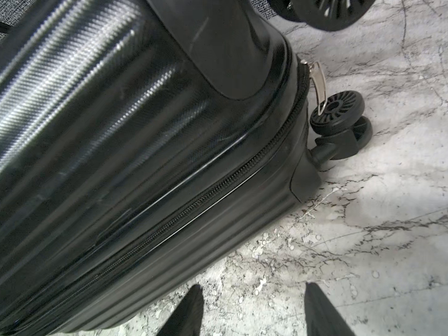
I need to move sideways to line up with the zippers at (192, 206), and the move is 0.042 meters left.
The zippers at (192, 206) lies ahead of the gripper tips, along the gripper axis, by 0.054 meters.
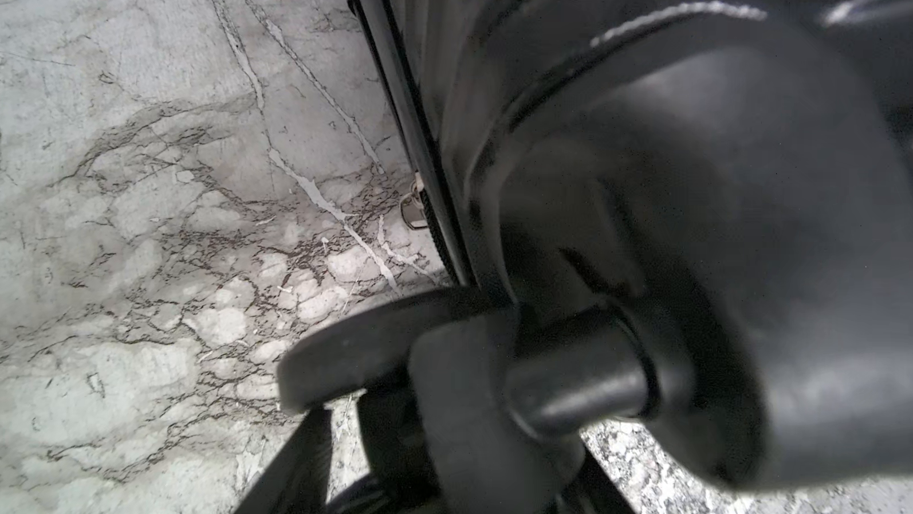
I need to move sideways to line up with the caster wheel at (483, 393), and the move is 0.009 meters right.
